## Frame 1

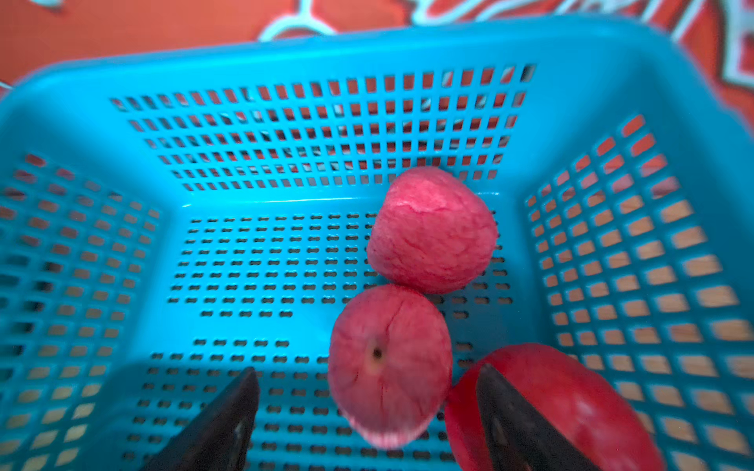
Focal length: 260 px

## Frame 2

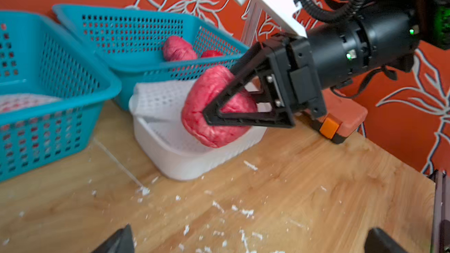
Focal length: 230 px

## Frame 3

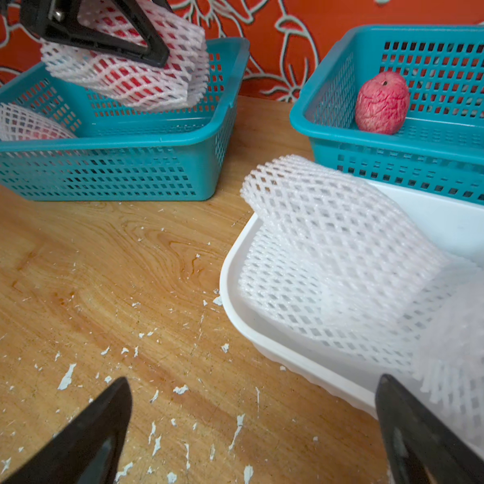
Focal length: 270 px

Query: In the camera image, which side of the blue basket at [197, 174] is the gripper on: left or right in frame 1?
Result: right
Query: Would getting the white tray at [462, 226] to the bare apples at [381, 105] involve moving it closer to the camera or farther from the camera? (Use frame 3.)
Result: farther
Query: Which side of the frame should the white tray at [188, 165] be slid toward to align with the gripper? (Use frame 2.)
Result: right
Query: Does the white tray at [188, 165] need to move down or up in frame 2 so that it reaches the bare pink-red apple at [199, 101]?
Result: up
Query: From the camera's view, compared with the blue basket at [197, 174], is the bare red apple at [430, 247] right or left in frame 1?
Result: right
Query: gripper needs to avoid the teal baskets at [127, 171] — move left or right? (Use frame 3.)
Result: right
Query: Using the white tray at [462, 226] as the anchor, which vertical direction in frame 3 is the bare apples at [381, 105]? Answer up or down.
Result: up
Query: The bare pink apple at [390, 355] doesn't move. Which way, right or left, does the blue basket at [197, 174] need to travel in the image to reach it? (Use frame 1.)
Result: right
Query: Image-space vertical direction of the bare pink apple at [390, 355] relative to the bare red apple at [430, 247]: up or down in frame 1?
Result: down
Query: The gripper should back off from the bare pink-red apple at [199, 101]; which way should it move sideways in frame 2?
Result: right
